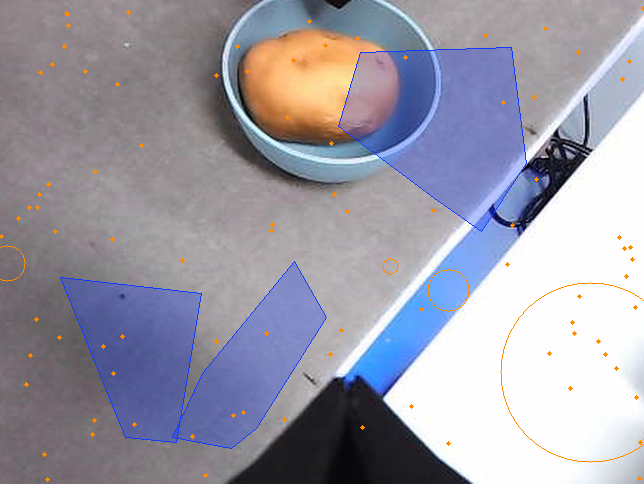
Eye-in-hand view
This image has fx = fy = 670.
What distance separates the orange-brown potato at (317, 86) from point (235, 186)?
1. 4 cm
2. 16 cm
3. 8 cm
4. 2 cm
3
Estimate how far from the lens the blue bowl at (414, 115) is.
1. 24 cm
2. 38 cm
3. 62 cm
2
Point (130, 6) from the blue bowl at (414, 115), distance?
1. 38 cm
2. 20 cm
2
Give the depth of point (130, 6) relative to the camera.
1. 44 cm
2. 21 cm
1
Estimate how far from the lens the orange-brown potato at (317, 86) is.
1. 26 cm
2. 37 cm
2
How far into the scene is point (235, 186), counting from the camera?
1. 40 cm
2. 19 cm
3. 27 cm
1
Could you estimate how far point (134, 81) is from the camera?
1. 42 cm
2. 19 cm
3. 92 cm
1
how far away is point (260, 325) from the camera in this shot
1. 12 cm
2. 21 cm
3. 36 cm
3
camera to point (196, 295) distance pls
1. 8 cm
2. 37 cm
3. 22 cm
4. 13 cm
2
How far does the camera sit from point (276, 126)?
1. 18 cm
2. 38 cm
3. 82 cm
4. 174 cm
2
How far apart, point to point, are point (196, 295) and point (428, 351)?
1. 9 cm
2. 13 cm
2
